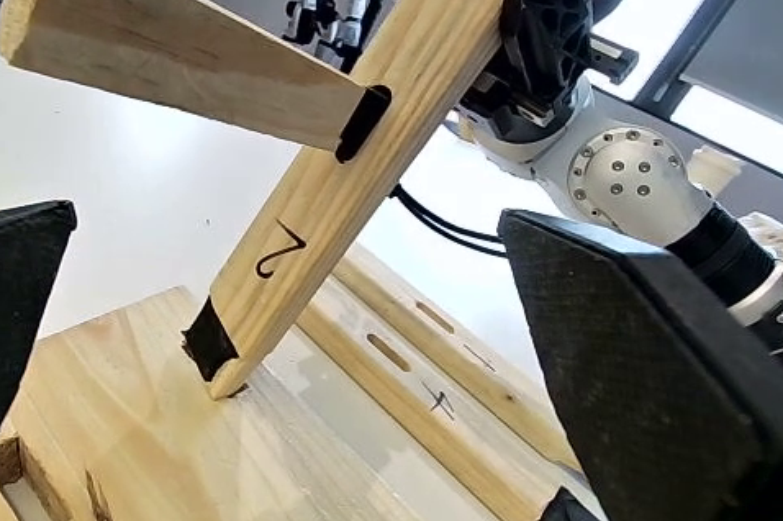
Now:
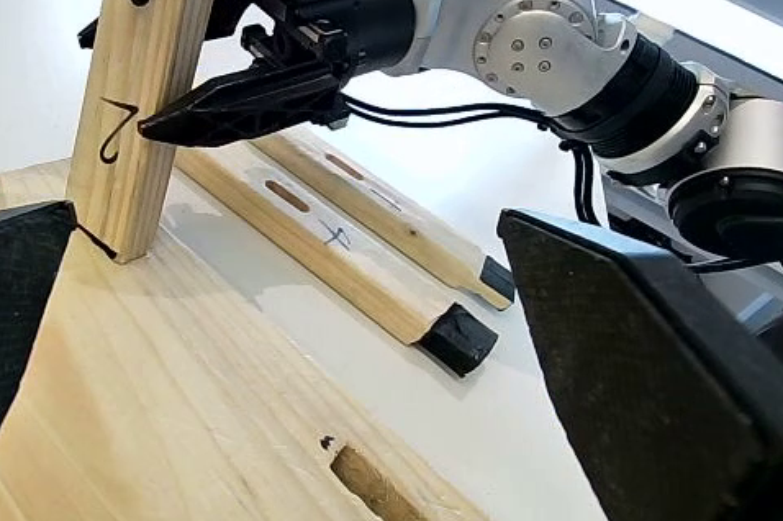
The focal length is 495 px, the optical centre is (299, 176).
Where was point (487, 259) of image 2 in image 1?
hidden
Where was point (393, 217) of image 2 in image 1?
[487, 377]
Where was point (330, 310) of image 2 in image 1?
[434, 483]
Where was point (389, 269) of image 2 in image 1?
[493, 443]
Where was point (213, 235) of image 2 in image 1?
[320, 388]
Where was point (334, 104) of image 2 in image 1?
moved
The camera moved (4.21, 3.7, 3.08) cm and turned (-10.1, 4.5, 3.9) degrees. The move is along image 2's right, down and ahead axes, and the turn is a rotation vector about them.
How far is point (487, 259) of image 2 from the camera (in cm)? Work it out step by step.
Match in image 1: hidden, so can't triangulate
Depth by eye ≈ 31.6 cm
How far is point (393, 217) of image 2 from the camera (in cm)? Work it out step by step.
Match in image 1: (487, 377)
Lens distortion: small
With the camera's turn undone = (487, 377) rotated by (10.1, -4.5, -3.9) degrees = (445, 267)
Shift in x = 445 − 393 = 52 px
Pixels from centre = 445 − 299 = 146 px
Depth = (focal length × move right − pixels from centre × move ahead) / shift = (495 × 4.21 − 146 × 3.08) / 52 = (2083.95 − 449.68) / 52 = 1634.27 / 52 = 31.4 cm
